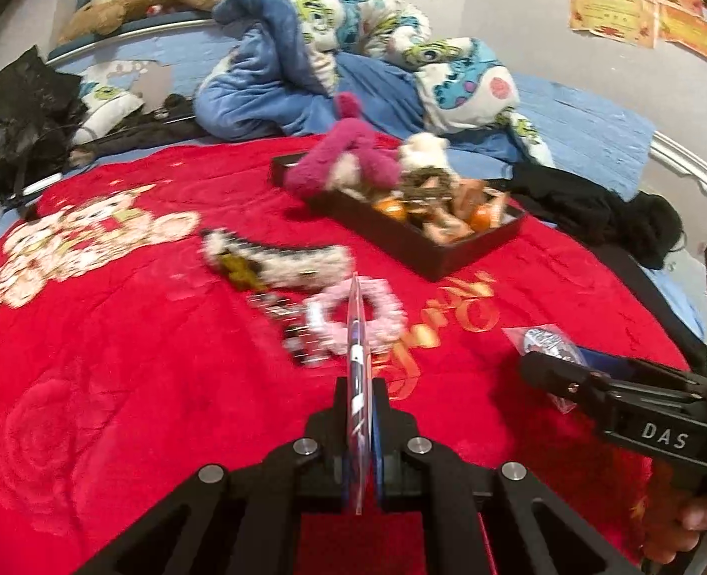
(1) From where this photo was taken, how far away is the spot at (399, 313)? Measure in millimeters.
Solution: Somewhere near 216 millimeters.
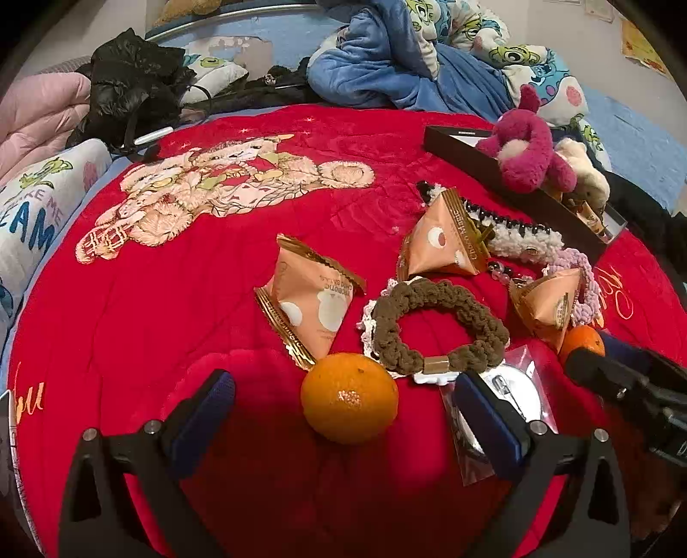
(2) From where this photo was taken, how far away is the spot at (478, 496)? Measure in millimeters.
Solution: Somewhere near 79 millimeters.
